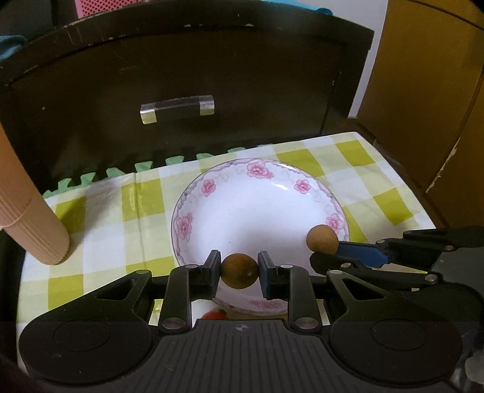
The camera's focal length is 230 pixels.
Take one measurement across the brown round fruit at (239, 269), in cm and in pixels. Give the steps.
True size ≈ 2.4 cm
Edge pixels: (239, 253), (239, 289)
Size in pixels = 289 − 253 = 36 px
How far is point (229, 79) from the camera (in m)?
0.248
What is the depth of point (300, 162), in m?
0.319
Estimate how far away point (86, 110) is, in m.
0.215
